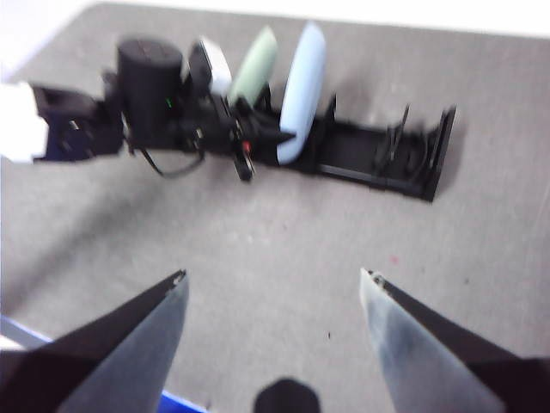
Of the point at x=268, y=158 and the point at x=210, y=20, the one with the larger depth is the point at x=210, y=20.
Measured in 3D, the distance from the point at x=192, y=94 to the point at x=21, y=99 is 168 mm.
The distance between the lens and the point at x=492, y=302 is 471 mm.
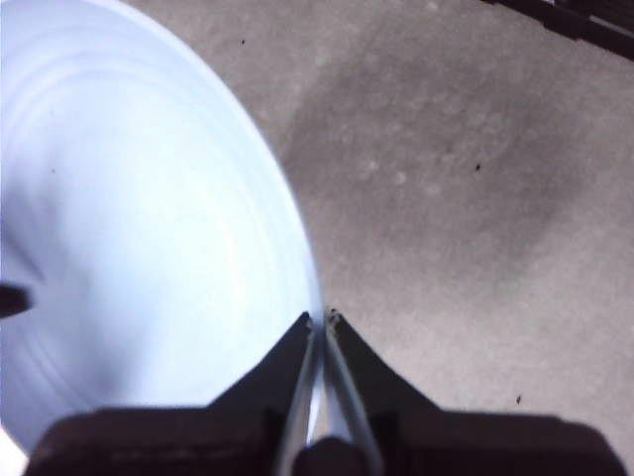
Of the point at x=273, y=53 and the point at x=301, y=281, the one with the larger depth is the point at x=273, y=53.
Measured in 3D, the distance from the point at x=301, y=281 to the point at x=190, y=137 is 68 mm.
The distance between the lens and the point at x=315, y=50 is 353 mm.
